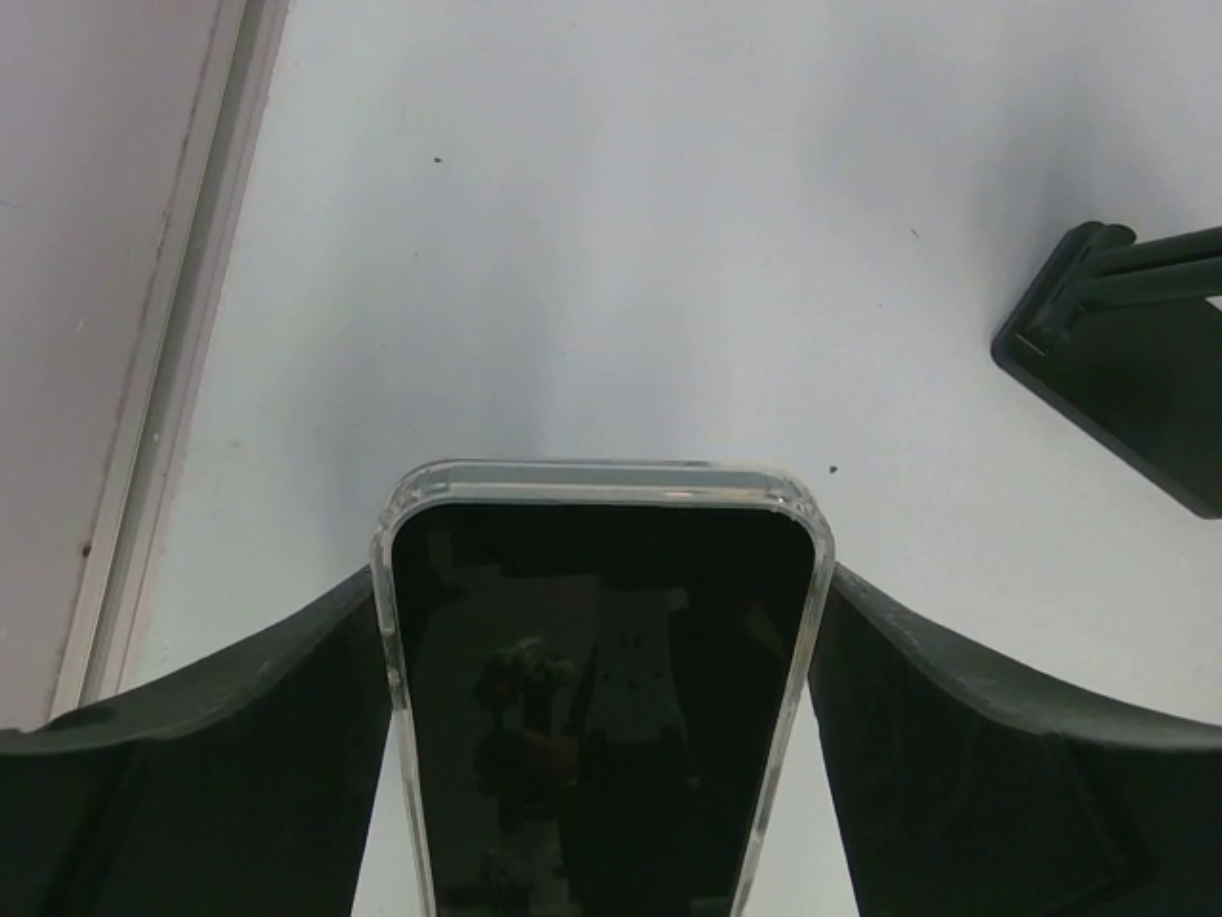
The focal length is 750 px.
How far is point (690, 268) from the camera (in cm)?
28.6
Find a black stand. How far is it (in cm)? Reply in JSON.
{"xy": [1114, 335], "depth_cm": 28.7}
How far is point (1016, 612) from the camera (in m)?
0.284
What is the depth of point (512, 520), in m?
0.113
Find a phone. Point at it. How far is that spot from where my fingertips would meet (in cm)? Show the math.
Where the fingertips would meet: pixel (608, 553), depth ≈ 14.9 cm
Phone: pixel (600, 625), depth ≈ 12.4 cm
Forward = object depth - fingertip depth = 12.4 - 14.9 = -2.5 cm
Right of the fingertips ≈ -0.1 cm
Down from the fingertips ≈ 0.9 cm
Distance = sqrt(forward^2 + right^2 + down^2) = sqrt((-2.5)^2 + (-0.1)^2 + 0.9^2) = 2.7 cm
